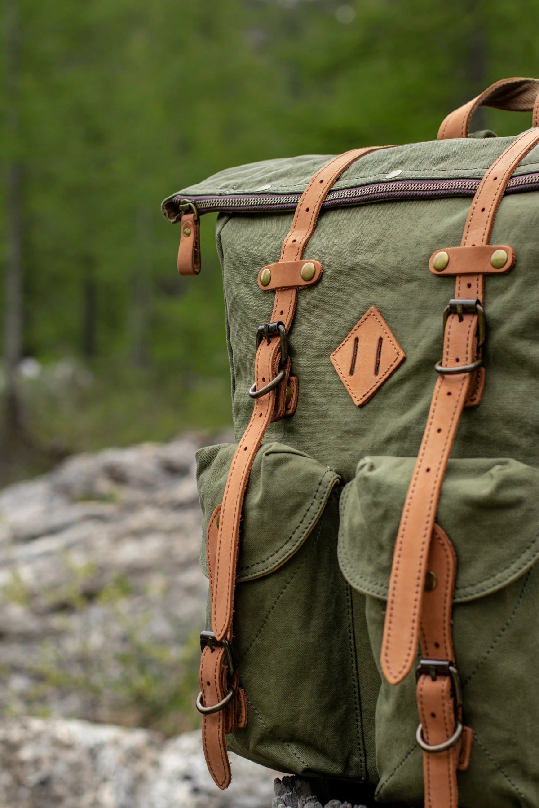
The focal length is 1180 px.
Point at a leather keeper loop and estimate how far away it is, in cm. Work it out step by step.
Location: (473, 260)
Edges: (428, 262), (514, 258)
Span in the image = √((514 - 428)² + (262 - 258)²) = 86 px
True span ≈ 6.4 cm
Depth = focal length · true span / span in the image = 1180 · 6.4 / 86 = 87.8 cm
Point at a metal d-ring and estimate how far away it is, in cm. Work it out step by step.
Location: (458, 369)
Edges: (435, 371), (482, 363)
Span in the image = √((482 - 435)² + (371 - 363)²) = 48 px
True span ≈ 3.4 cm
Depth = focal length · true span / span in the image = 1180 · 3.4 / 48 = 83.6 cm
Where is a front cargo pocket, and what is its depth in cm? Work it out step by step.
Location: (291, 615)
Edges: (267, 445), (313, 772)
Span in the image = √((313 - 267)² + (772 - 445)²) = 330 px
True span ≈ 26.2 cm
Depth = focal length · true span / span in the image = 1180 · 26.2 / 330 = 93.7 cm
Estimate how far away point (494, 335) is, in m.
0.875
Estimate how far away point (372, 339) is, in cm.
93.9
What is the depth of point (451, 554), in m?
0.830
